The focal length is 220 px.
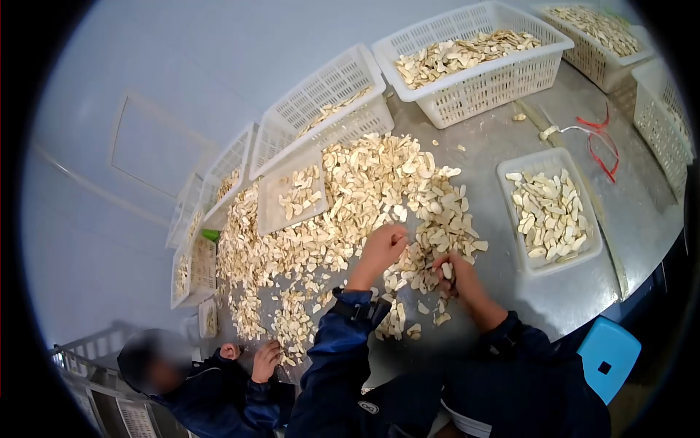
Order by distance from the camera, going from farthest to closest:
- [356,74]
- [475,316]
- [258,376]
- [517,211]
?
[356,74] > [258,376] > [517,211] > [475,316]

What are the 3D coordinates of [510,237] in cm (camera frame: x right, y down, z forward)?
(31.6, 4.4, 39.7)

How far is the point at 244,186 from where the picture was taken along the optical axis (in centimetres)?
81.2

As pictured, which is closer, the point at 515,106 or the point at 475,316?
the point at 475,316

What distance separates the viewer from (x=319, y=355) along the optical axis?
354mm

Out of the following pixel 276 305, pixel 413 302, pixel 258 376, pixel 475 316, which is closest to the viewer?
pixel 475 316

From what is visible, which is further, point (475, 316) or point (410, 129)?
point (410, 129)

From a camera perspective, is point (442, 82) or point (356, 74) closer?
point (442, 82)

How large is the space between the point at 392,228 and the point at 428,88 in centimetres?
33.0

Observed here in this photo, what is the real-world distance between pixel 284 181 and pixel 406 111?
0.462 meters

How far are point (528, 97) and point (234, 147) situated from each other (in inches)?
54.07

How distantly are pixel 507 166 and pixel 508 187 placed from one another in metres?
0.056

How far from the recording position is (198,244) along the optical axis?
3.387ft

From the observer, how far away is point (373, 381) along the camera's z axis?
423 millimetres

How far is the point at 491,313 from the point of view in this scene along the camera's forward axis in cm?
30.7

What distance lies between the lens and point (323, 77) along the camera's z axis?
78.8cm

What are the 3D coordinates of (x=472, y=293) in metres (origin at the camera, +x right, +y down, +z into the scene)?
(0.189, 0.132, 0.334)

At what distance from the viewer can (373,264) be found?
42.1 cm

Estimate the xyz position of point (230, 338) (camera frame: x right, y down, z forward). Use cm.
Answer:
(-62.4, 57.8, 80.5)

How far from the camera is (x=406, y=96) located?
446mm

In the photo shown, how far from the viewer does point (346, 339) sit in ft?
1.192

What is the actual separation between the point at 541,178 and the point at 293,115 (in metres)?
0.981

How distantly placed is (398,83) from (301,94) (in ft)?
1.796
